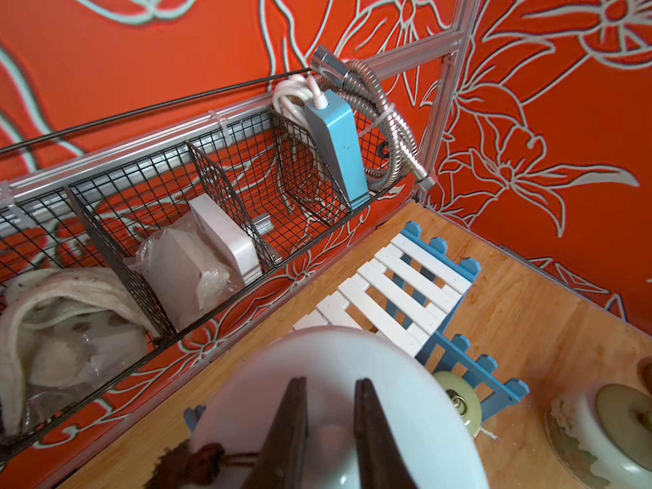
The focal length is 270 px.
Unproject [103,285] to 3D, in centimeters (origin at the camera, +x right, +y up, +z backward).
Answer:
(-17.9, -3.1, -22.2)

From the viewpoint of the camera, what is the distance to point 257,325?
574 mm

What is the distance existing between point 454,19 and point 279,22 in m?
0.44

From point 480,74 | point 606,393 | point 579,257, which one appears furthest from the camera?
point 579,257

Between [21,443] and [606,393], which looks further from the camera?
[606,393]

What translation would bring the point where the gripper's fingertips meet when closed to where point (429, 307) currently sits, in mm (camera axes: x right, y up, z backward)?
(110, -15, -197)

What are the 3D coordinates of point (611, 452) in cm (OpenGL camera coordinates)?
(37.0, -25.4, -36.0)

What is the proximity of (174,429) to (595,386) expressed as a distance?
655 mm

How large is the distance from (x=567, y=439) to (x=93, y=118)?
705 millimetres

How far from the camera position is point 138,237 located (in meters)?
0.33

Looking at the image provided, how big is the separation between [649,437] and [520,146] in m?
0.51

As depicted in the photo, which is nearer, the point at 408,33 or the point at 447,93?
the point at 408,33

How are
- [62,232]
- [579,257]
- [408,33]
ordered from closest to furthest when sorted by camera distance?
1. [62,232]
2. [408,33]
3. [579,257]

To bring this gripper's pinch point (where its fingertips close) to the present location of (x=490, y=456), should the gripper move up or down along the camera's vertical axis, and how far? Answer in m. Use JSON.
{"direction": "down", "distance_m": 0.262}

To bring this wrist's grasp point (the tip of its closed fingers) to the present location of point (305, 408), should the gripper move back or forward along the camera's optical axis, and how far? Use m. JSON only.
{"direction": "back", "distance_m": 0.022}

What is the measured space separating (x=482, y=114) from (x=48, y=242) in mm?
792

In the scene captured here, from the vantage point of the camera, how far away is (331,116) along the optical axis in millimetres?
276

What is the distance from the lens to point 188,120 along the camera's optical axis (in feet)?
1.03

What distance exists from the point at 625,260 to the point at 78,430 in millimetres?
1054

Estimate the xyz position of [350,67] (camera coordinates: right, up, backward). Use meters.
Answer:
(0.027, 0.183, -0.297)

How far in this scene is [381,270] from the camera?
1.060 feet

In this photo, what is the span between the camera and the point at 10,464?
38.4 cm

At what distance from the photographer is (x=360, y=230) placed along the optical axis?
2.435 feet

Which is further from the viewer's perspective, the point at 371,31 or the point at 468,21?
the point at 468,21

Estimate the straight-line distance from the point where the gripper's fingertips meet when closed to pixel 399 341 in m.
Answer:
0.19

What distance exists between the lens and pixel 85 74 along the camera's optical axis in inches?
9.40

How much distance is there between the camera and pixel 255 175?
42.5cm
